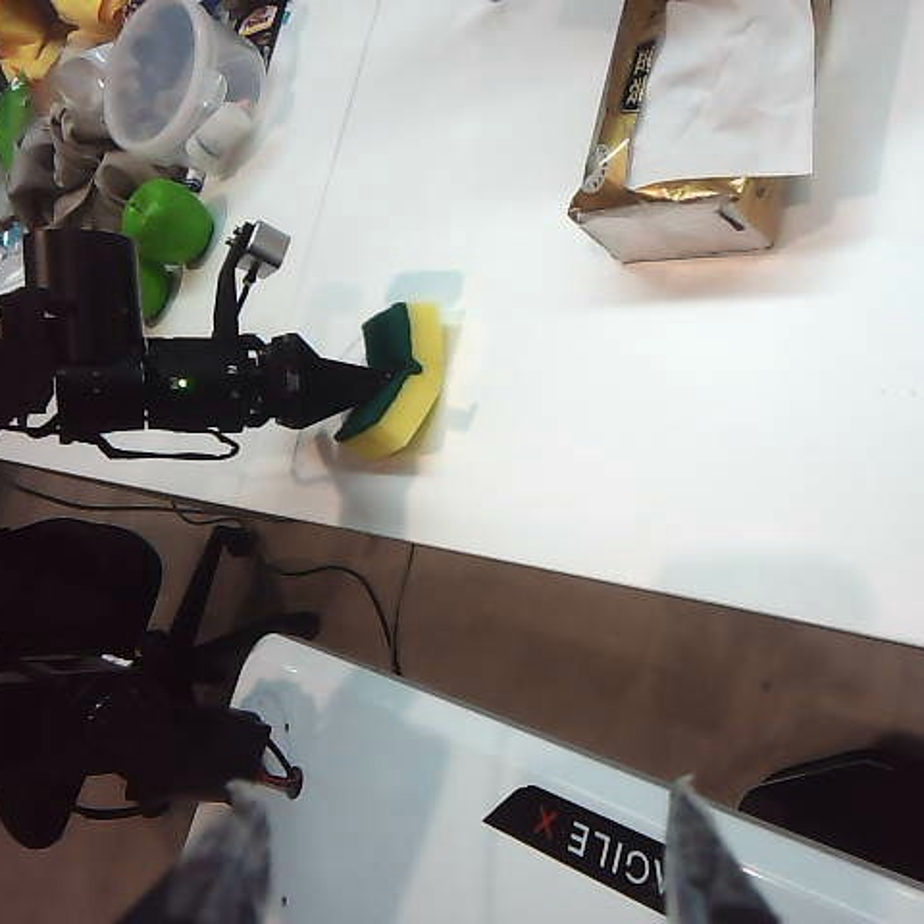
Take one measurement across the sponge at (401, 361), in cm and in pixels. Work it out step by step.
True size ≈ 10.6 cm
Edges: (377, 456), (416, 303)
Apparent size = sqrt((416 - 377)^2 + (456 - 303)^2) = 158 px
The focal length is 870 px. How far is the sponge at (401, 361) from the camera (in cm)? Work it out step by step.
Depth = focal length * true size / apparent size = 870 * 10.6 / 158 = 58.4 cm
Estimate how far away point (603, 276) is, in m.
0.506
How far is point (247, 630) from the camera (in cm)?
209.0
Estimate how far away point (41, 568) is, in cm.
172.6
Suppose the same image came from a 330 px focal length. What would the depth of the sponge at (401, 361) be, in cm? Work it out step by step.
Depth = focal length * true size / apparent size = 330 * 10.6 / 158 = 22.1 cm
